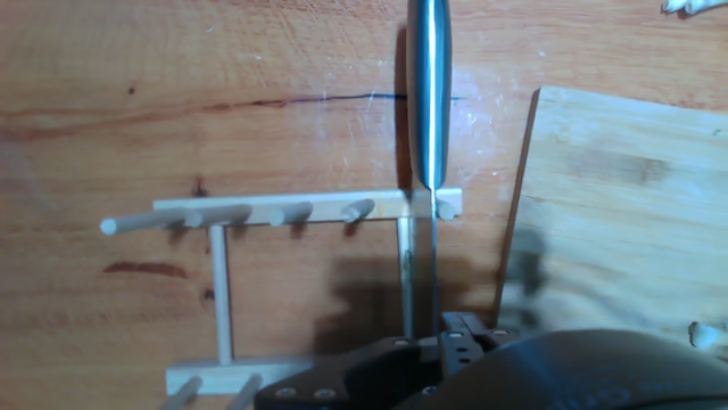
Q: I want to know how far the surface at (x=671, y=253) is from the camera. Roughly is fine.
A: 34 cm or so.
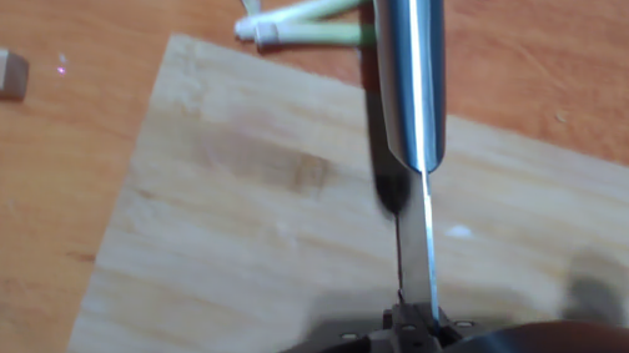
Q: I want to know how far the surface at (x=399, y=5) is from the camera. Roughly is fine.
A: 18 cm or so.
